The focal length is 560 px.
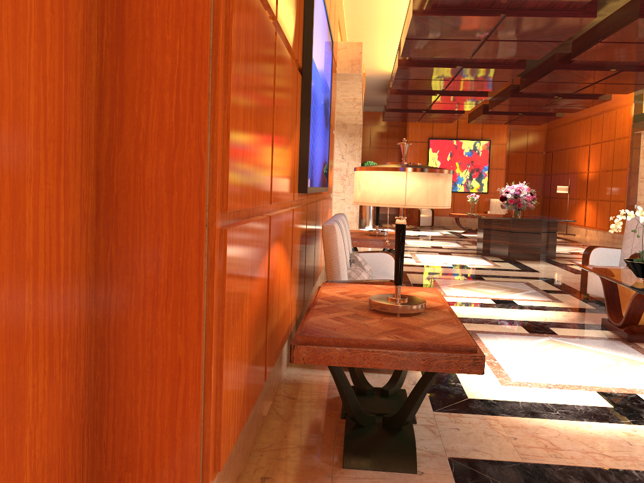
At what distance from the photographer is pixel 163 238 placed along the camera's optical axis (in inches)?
63.3

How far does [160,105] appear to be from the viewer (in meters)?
1.59

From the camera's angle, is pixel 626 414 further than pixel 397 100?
No

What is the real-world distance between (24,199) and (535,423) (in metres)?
2.62

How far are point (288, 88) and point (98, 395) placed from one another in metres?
1.76

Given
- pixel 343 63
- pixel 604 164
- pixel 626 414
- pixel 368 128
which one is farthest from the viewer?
pixel 368 128

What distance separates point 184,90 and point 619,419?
279 cm

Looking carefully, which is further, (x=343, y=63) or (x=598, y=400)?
(x=343, y=63)

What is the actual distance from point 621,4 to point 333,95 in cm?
529

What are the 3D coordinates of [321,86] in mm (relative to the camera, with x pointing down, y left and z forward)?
(-998, 7, 4192)

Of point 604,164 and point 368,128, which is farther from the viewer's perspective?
point 368,128

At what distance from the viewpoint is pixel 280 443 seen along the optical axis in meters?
2.55

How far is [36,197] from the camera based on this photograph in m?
1.32

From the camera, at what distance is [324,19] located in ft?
14.1

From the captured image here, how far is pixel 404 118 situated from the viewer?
654 inches

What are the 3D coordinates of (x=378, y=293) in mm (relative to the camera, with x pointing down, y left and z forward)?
(405, -311, 3045)

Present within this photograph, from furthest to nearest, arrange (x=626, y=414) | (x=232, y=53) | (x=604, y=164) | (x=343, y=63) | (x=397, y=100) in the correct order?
(x=604, y=164), (x=397, y=100), (x=343, y=63), (x=626, y=414), (x=232, y=53)

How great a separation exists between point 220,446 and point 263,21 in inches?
59.0

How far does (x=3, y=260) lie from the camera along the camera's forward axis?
3.97 feet

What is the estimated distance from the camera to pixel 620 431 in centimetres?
280

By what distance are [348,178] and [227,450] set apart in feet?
40.1

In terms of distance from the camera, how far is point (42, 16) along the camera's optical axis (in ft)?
4.33

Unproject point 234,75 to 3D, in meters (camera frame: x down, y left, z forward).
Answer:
(-0.44, 0.26, 1.69)
